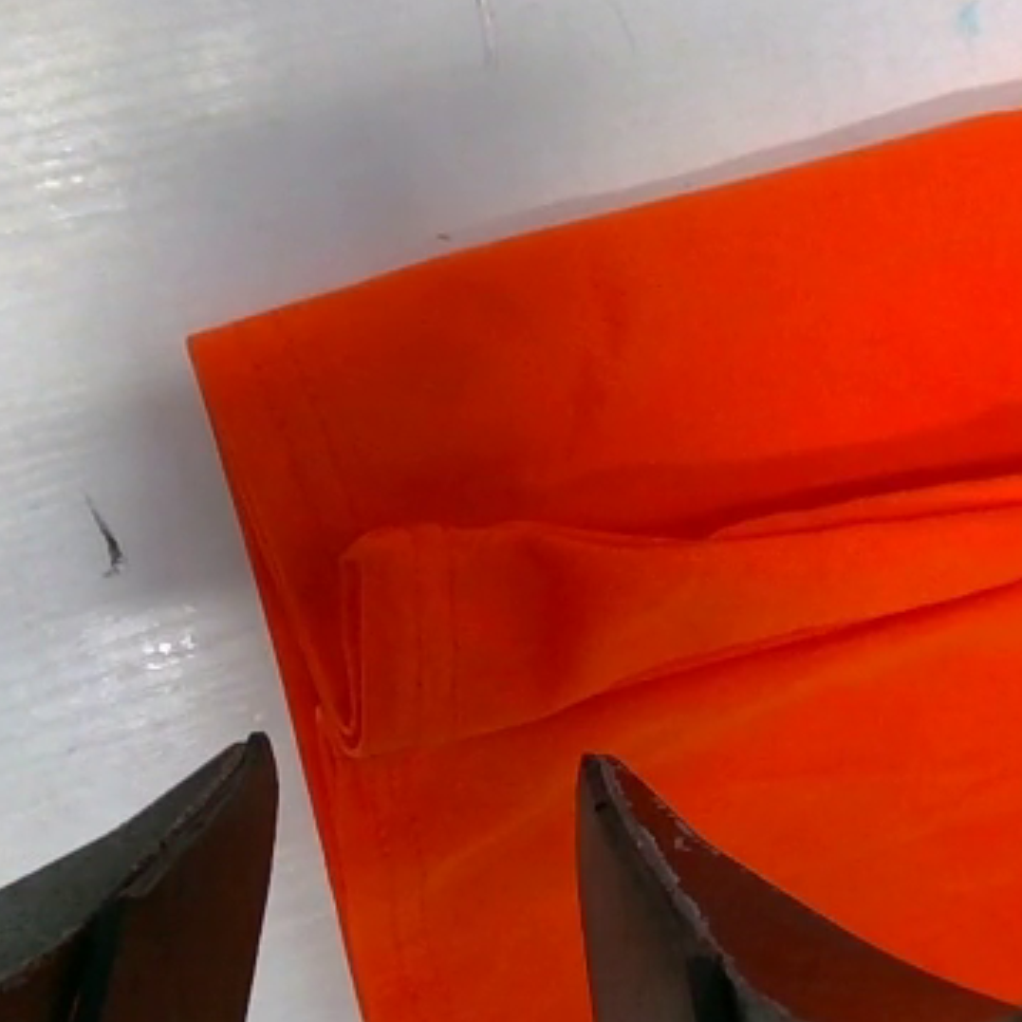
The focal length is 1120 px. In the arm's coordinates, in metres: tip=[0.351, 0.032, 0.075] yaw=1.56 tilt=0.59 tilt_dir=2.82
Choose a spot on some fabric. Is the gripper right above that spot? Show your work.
Fabric: pixel (912, 493)
Spot straight below the gripper: (380, 654)
Error right in the picture: about 0.104 m
Error up in the picture: about 0.024 m
Picture right, in the arm's axes = (cos(yaw), sin(yaw)) = (cos(1.56), sin(1.56)) = (0.011, 1.000)
Picture up, in the arm's axes = (-sin(yaw), cos(yaw)) = (-1.000, 0.011)
Move = error right * picture right + error up * picture up = 0.104 * (0.011, 1.000) + 0.024 * (-1.000, 0.011) = (-0.023, 0.104) m
Target = tip + move = (0.351, 0.032) + (-0.023, 0.104) = (0.328, 0.136) m
Length of the move = sqrt((-0.023)^2 + 0.104^2) = 0.107 m
Lined up (within 0.02 m)? 0.107 >= 0.02, so no
